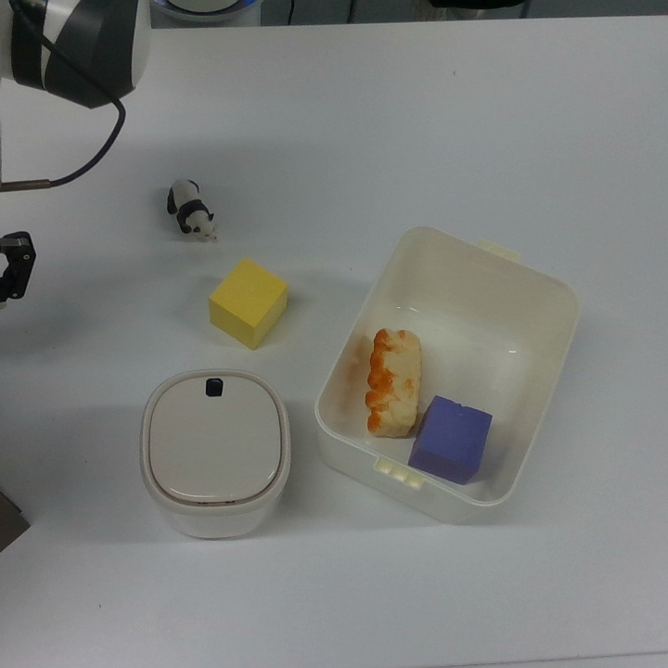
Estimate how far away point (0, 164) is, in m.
0.612
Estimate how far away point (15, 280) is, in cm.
72.4
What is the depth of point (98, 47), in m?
0.573
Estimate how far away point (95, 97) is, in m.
0.605
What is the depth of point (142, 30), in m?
0.592
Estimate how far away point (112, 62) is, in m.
0.585
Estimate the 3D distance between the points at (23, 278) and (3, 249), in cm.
3.6
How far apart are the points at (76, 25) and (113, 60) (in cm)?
3.3
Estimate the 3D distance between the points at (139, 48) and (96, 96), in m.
0.047
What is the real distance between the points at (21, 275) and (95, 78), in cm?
20.8
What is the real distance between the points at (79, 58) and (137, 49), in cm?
4.3
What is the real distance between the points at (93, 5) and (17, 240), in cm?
22.2
